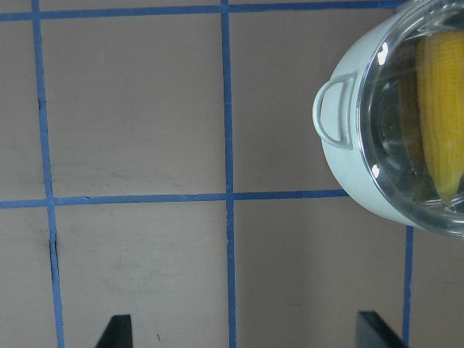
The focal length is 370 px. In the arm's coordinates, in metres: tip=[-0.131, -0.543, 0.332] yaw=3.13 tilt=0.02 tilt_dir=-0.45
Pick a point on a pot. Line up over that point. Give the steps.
Pot: at (362, 100)
Spot straight below the gripper: (225, 208)
Gap right in the image ≈ 0.128 m
Gap up in the image ≈ 0.122 m
Image right, in the arm's axes = (cos(yaw), sin(yaw)) = (cos(3.13), sin(3.13)) = (-1.000, 0.012)
Image up, in the arm's axes = (-sin(yaw), cos(yaw)) = (-0.012, -1.000)
Move = gap right × image right + gap up × image up = 0.128 × (-1.000, 0.012) + 0.122 × (-0.012, -1.000) = (-0.129, -0.120) m
New position = tip + move = (-0.131, -0.543) + (-0.129, -0.120) = (-0.260, -0.663) m
Distance to move = √((-0.129)² + (-0.120)²) = 0.176 m
Already lined up (within 0.02 m)? 0.176 ≥ 0.02, so no
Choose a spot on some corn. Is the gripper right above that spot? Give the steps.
Corn: at (440, 52)
Spot straight below the gripper: (225, 208)
Gap right in the image ≈ 0.221 m
Gap up in the image ≈ 0.176 m
Image right, in the arm's axes = (cos(yaw), sin(yaw)) = (cos(3.13), sin(3.13)) = (-1.000, 0.012)
Image up, in the arm's axes = (-sin(yaw), cos(yaw)) = (-0.012, -1.000)
Move = gap right × image right + gap up × image up = 0.221 × (-1.000, 0.012) + 0.176 × (-0.012, -1.000) = (-0.223, -0.173) m
New position = tip + move = (-0.131, -0.543) + (-0.223, -0.173) = (-0.354, -0.716) m
Distance to move = √((-0.223)² + (-0.173)²) = 0.282 m
Lined up (within 0.02 m)? 0.282 ≥ 0.02, so no
